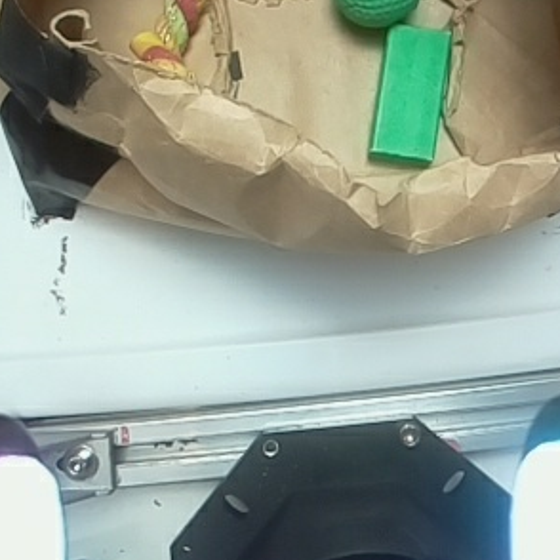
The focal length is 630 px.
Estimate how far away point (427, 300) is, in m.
0.29
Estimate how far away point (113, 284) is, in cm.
28.9
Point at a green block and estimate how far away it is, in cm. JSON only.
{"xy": [406, 109], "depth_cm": 28.8}
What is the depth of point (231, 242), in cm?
28.9
